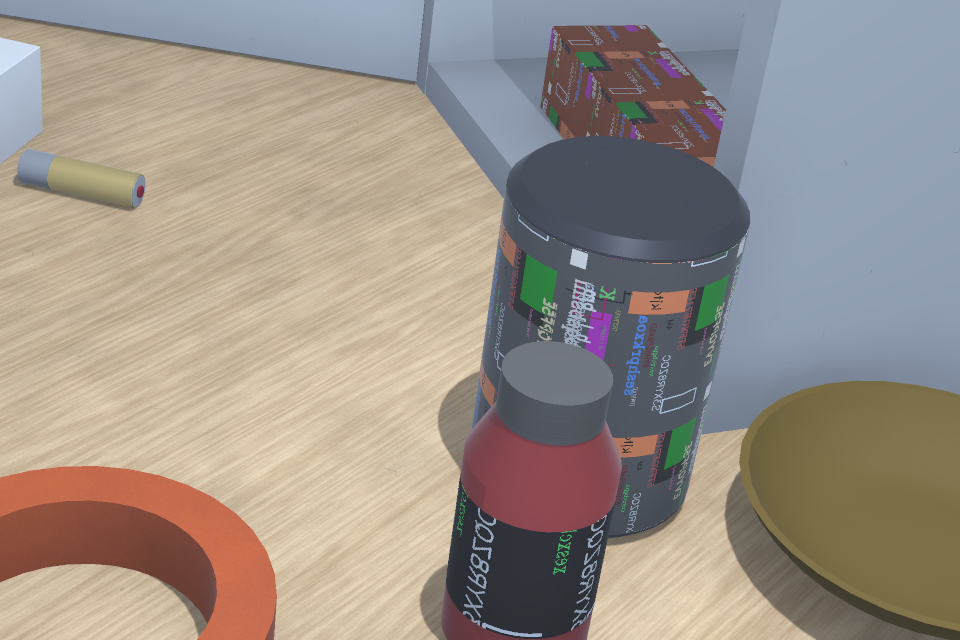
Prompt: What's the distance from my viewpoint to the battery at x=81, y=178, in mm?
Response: 654mm

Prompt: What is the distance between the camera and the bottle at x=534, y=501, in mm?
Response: 427mm

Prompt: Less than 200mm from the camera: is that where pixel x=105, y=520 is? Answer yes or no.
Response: No

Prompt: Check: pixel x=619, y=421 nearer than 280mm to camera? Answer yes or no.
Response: No

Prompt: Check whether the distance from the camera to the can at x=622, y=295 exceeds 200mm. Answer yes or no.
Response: Yes

